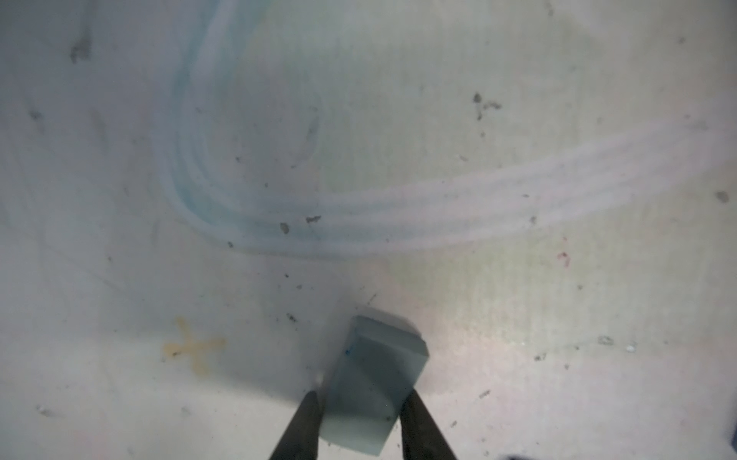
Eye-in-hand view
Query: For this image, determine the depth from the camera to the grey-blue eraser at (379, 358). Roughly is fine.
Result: It's about 8 cm away.
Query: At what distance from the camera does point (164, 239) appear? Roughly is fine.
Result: Close to 8 cm.
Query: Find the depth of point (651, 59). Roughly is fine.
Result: It's roughly 6 cm from the lens.
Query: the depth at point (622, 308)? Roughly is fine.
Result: It's roughly 8 cm from the lens.
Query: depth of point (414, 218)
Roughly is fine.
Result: 7 cm from the camera.
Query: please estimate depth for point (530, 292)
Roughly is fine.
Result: The camera is 8 cm from point (530, 292).
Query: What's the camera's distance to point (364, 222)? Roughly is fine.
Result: 7 cm from the camera.
